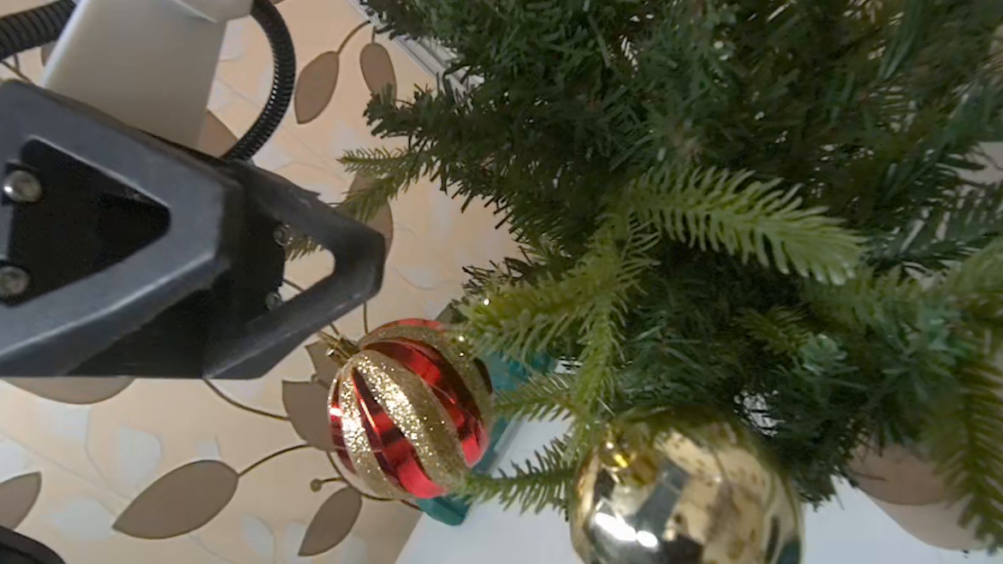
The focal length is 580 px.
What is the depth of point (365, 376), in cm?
24.2
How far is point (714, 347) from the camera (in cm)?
20.4
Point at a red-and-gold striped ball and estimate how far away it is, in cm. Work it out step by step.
Location: (408, 407)
Endpoints: (331, 388), (491, 432)
Apparent size = sqrt((491 - 331)^2 + (432 - 388)^2) = 166 px
Physical size ≈ 7.1 cm
Distance = focal length * physical size / apparent size = 580 * 7.1 / 166 = 24.8 cm
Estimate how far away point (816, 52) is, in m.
0.213
